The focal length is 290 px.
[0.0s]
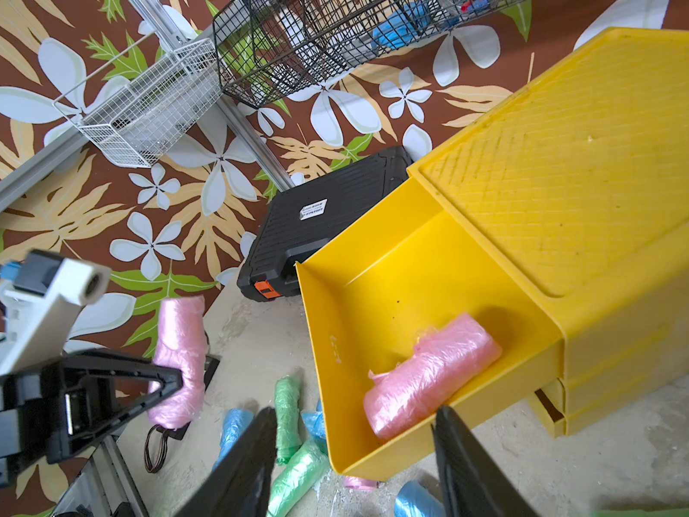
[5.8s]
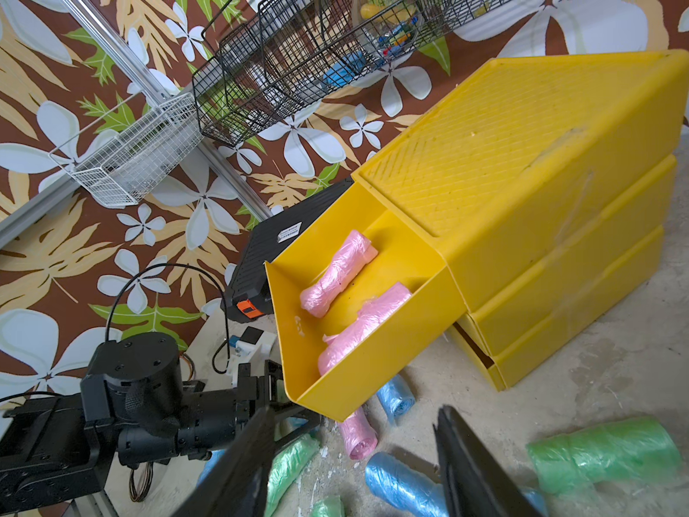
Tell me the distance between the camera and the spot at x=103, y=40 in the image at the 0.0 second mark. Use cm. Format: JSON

{"result_cm": 59.5}

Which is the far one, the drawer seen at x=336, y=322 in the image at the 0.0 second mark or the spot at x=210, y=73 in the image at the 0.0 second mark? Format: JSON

{"result": "spot at x=210, y=73 in the image at the 0.0 second mark"}

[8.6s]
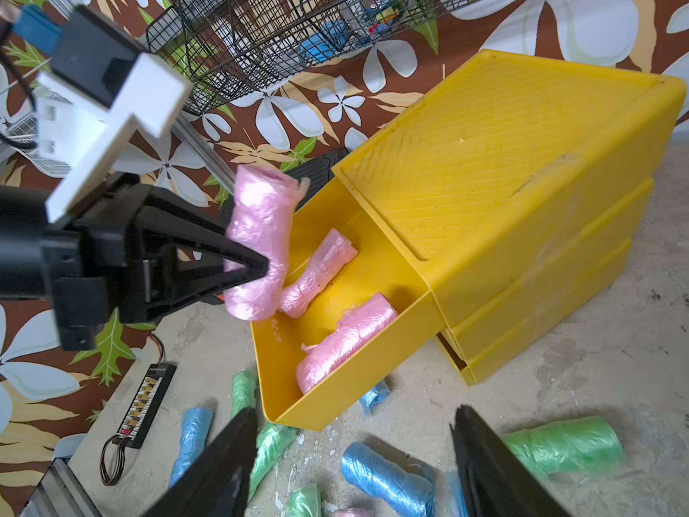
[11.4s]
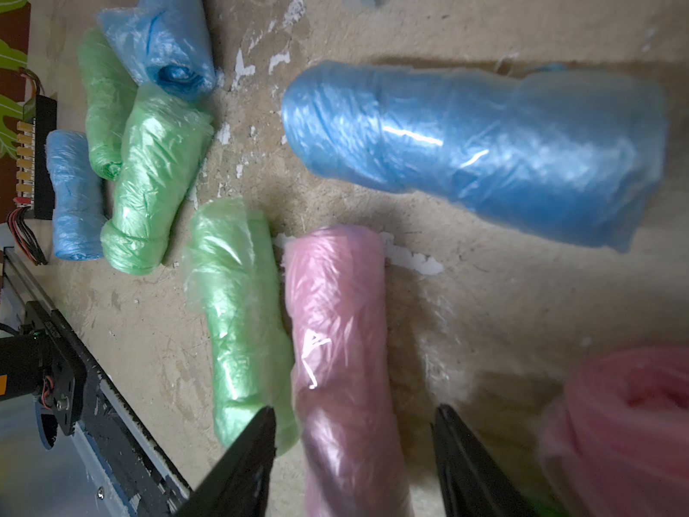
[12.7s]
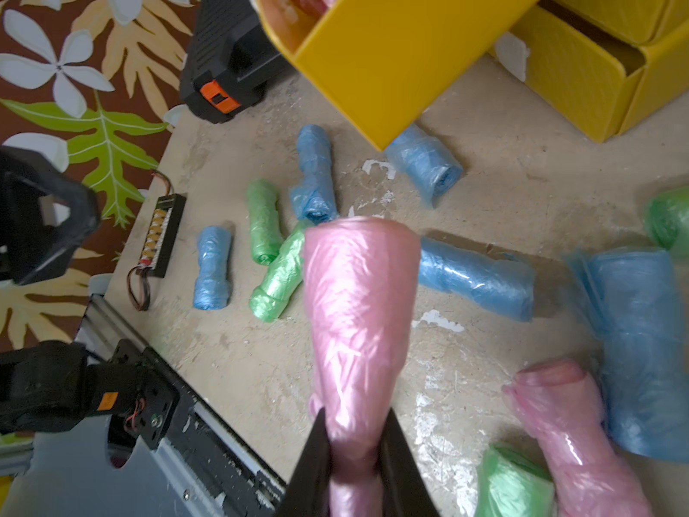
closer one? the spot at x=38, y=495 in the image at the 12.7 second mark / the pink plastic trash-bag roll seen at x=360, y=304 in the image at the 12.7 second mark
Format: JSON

{"result": "pink plastic trash-bag roll seen at x=360, y=304 in the image at the 12.7 second mark"}

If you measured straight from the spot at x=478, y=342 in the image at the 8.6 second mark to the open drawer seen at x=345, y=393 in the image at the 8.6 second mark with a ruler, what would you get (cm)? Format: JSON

{"result_cm": 13.0}

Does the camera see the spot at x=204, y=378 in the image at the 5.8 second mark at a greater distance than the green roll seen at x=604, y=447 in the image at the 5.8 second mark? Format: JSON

{"result": true}

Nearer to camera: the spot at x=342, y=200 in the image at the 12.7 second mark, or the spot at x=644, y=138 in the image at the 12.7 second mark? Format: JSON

{"result": "spot at x=644, y=138 in the image at the 12.7 second mark"}

